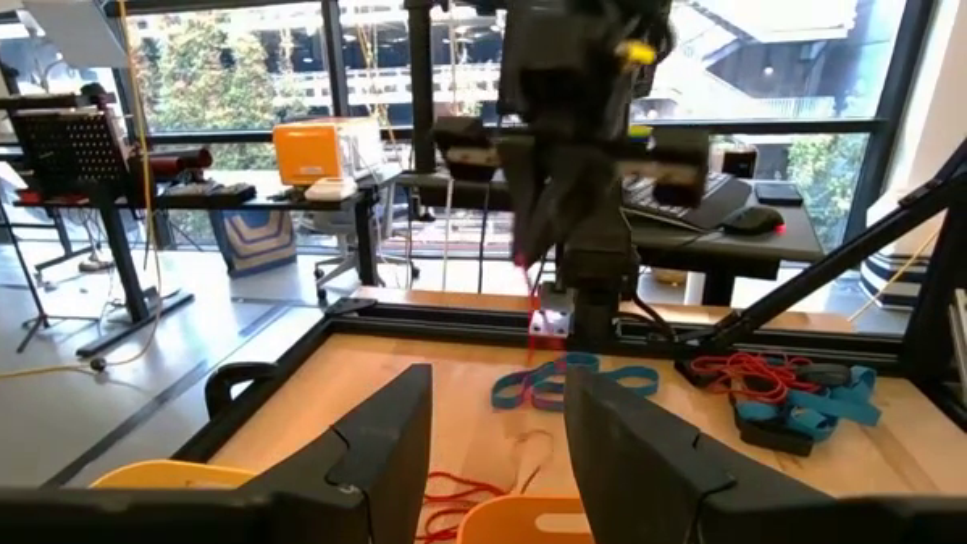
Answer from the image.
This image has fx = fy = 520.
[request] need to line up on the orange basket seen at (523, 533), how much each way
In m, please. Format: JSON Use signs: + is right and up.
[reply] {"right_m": 0.03, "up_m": -0.20}
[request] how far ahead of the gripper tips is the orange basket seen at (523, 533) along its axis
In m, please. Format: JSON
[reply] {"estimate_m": 0.16}
